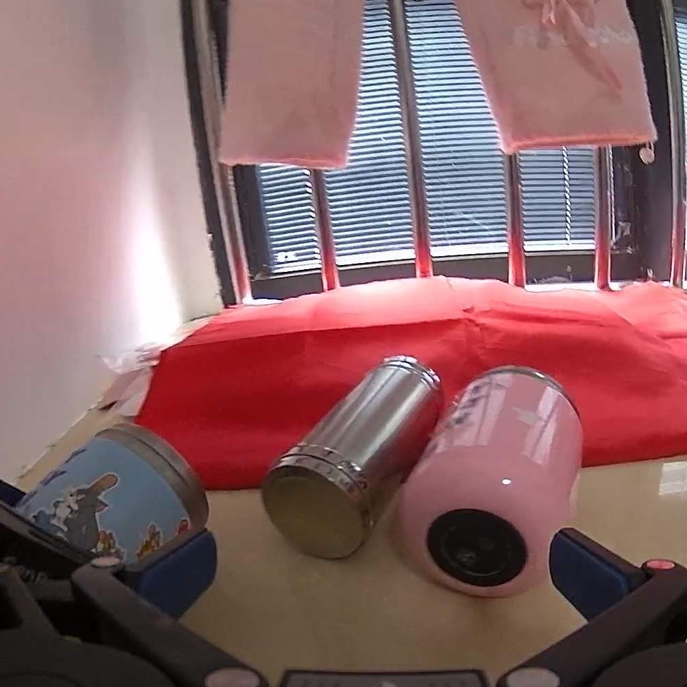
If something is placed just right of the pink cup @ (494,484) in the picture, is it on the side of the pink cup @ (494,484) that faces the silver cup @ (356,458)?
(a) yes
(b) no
b
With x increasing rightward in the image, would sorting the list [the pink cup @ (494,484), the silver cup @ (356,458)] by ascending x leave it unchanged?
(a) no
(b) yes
a
